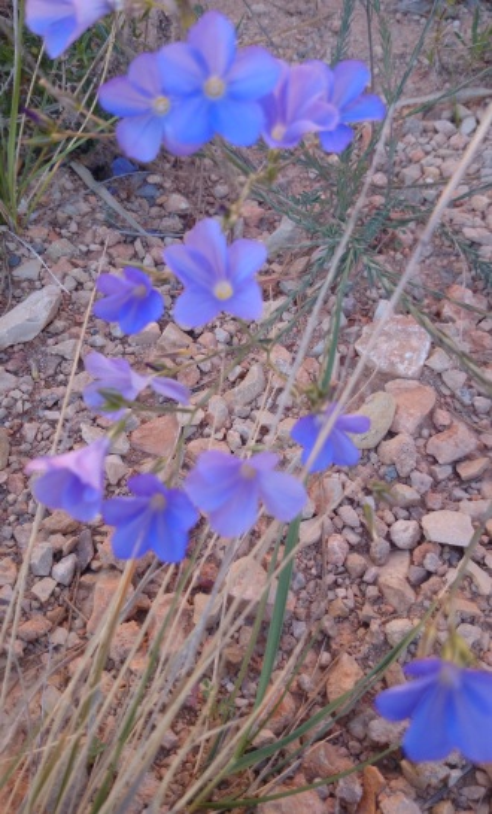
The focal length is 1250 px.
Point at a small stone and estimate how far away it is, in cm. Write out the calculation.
Location: (397, 348)
Edges: (357, 342), (428, 352)
Apparent size = sqrt((428 - 357)^2 + (352 - 342)^2) = 72 px
Actual size: about 2.7 cm
Depth = focal length * actual size / apparent size = 1250 * 2.7 / 72 = 46.9 cm
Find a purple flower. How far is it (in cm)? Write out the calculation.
Location: (216, 84)
Edges: (206, 12), (224, 137)
Apparent size = sqrt((224 - 206)^2 + (137 - 12)^2) = 126 px
Actual size: about 3.0 cm
Depth = focal length * actual size / apparent size = 1250 * 3.0 / 126 = 29.8 cm
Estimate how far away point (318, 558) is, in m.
0.41
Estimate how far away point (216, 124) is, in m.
0.30
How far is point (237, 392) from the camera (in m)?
0.45
